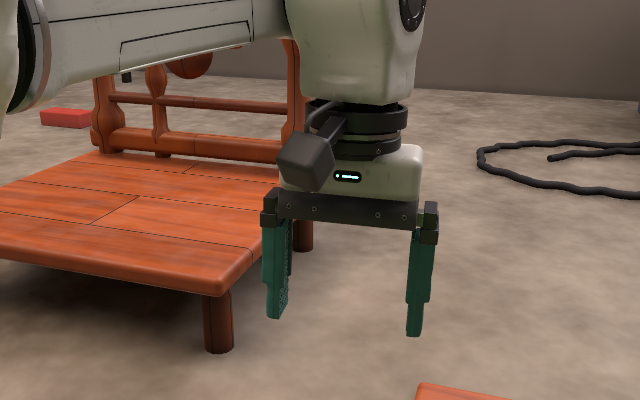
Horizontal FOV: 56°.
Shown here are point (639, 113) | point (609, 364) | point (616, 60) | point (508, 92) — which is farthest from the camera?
point (508, 92)

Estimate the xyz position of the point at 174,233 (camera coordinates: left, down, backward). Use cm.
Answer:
(22.0, 5.1, -90.4)

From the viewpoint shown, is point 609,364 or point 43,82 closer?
point 43,82

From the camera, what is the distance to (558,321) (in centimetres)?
94.6

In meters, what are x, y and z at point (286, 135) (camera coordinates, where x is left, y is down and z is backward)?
(0.064, -0.123, -1.138)

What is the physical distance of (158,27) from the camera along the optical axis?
0.290 m

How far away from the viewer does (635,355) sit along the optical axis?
86.1cm

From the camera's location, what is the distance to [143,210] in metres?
0.993

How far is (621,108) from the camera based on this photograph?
252.9 cm

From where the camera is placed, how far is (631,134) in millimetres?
2101

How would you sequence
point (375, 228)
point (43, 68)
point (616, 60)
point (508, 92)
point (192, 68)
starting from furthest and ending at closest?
point (508, 92)
point (616, 60)
point (375, 228)
point (192, 68)
point (43, 68)

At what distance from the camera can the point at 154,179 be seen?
114.6 cm

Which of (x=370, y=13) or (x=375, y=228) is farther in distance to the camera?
(x=375, y=228)

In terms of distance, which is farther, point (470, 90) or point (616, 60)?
point (470, 90)

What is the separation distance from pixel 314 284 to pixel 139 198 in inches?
13.49

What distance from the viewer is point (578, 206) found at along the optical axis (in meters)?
1.428

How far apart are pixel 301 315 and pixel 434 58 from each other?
2.212 m

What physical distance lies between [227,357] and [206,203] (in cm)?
28.6

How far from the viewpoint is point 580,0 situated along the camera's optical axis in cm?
261.9

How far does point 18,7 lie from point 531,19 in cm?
281.4

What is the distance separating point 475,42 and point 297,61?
76.85 inches

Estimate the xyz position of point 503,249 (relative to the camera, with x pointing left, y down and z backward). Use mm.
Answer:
(-368, 99, -1198)

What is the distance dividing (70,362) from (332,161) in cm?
66.6
